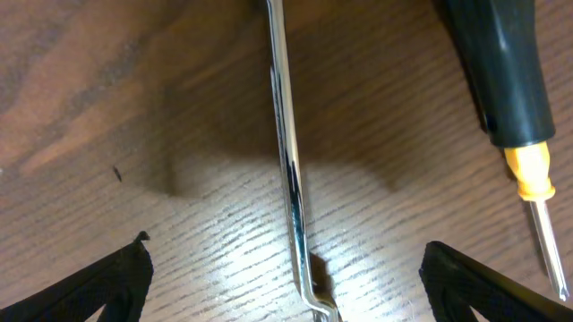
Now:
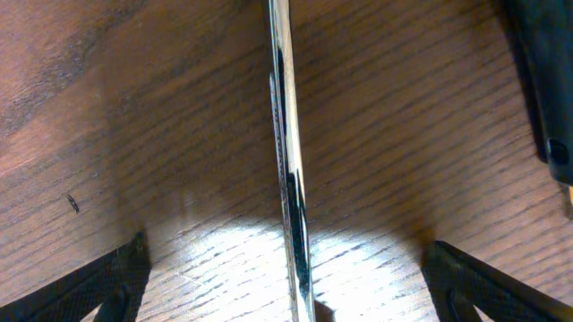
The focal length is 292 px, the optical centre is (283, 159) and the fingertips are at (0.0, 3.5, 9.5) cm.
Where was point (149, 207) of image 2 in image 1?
[177, 176]
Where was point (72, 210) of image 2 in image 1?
[117, 180]
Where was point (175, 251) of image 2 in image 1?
[197, 212]
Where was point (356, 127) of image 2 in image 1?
[338, 108]
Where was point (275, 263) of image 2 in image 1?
[277, 221]
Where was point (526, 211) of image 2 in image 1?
[477, 174]
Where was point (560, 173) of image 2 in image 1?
[494, 139]
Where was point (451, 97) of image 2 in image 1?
[412, 83]
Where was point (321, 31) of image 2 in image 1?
[309, 36]
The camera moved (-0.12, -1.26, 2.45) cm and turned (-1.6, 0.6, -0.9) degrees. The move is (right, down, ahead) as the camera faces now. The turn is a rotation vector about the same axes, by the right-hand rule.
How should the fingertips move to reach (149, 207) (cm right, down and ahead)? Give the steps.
Same point in image 1: (177, 176)
Lens distortion: small
Without the rotation = (177, 176) rotated by (1.6, -0.6, 0.9) degrees = (173, 166)
Shift in y = 166 − 207 = -41 px
Pixels from centre = 166 − 159 = 7 px
Depth = (focal length × move down − pixels from centre × move ahead) / shift = (292 × (-1.26) − 7 × 2.45) / (-41) = (-367.92 − 17.15) / (-41) = -385.07 / (-41) = 9.4 cm
Right of the camera = (x − centre x) × depth / focal length = (149 − 283) × 9.4 / 292 = -4.3 cm
Down from the camera = (y − centre y) × depth / focal length = (207 − 159) × 9.4 / 292 = 1.5 cm
From the fingertips = (right, down, depth) − fingertips = (-4.3, 1.5, 9.4) − (0.0, 3.5, 9.5) = (-4.3, -2.0, -0.1) cm
Is that point where the fingertips would close? maybe
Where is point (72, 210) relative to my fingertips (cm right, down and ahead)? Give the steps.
Same point in image 1: (117, 180)
Lens distortion: small
Without the rotation = (117, 180) rotated by (1.6, -0.6, 0.9) degrees = (113, 169)
Shift in x = 113 − 72 = 41 px
Pixels from centre = 113 − 283 = -170 px
Depth = (focal length × move right − pixels from centre × move ahead) / shift = (292 × (-0.12) − (-170) × 2.45) / 41 = (-35.04 − (-416.5)) / 41 = 381.46 / 41 = 9.3 cm
Right of the camera = (x − centre x) × depth / focal length = (72 − 283) × 9.3 / 292 = -6.7 cm
Down from the camera = (y − centre y) × depth / focal length = (210 − 159) × 9.3 / 292 = 1.6 cm
From the fingertips = (right, down, depth) − fingertips = (-6.7, 1.6, 9.3) − (0.0, 3.5, 9.5) = (-6.7, -1.9, -0.2) cm
Is that point where the fingertips would close? no
